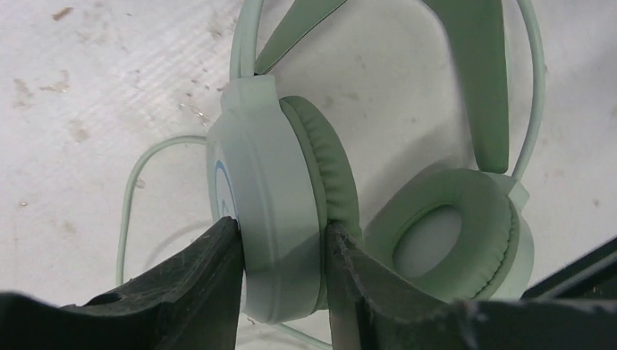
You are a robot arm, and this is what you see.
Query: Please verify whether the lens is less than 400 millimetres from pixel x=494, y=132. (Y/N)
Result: Y
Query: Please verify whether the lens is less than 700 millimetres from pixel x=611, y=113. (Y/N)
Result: Y
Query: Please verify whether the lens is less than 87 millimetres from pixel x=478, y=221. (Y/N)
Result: N
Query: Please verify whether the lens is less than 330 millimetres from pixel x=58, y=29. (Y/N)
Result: Y
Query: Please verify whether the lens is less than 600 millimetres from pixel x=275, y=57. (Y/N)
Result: Y
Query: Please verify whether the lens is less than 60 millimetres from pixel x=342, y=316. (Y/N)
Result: N
